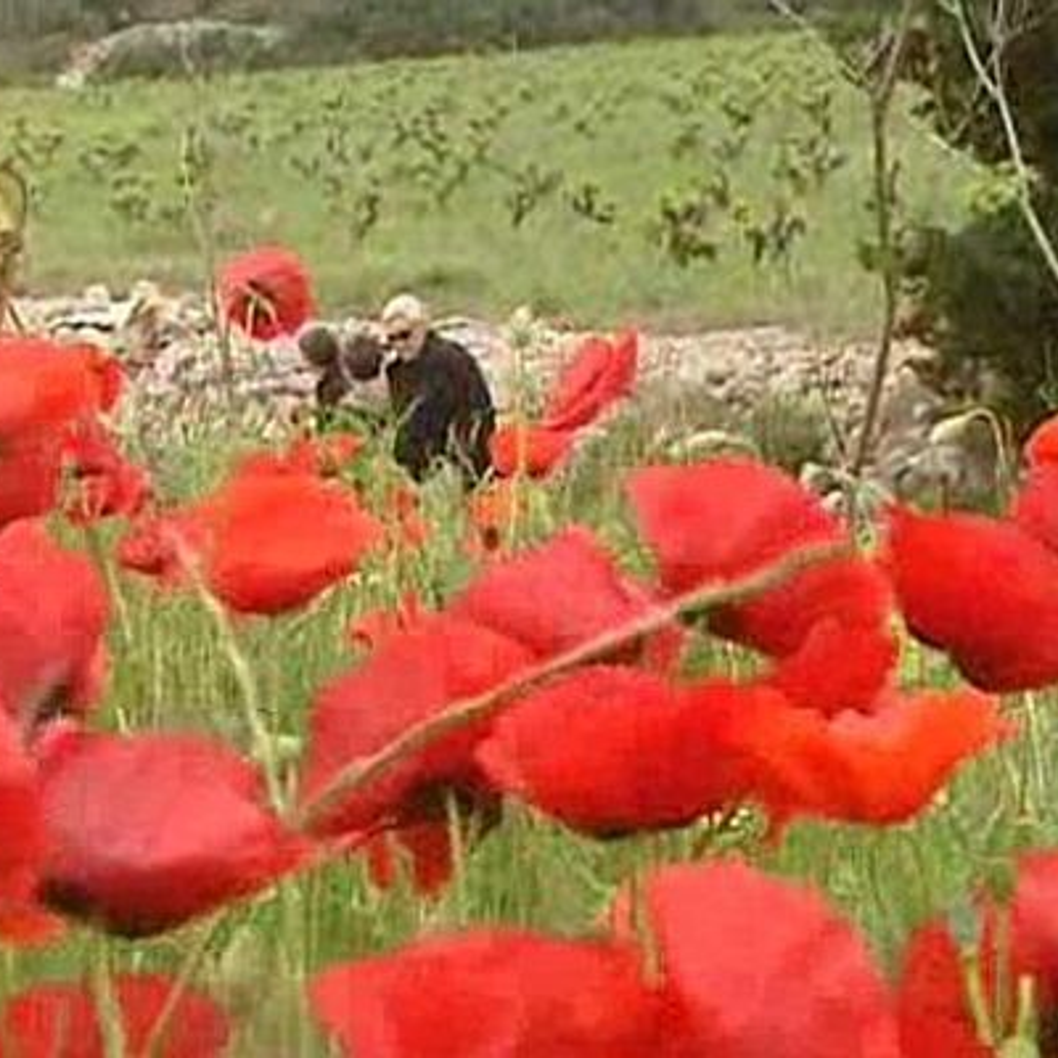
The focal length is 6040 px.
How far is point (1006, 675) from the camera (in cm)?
129.7
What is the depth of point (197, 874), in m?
1.198
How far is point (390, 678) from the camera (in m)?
1.246
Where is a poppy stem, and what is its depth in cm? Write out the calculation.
Location: (556, 667)
Edges: (297, 815), (842, 540)
Size in pixels = √((842 - 297)² + (815 - 540)²) = 610 px
Actual size ≈ 12.1 cm
Depth = focal length × actual size / size in pixels = 6040 × 12.1 / 610 = 119.8 cm
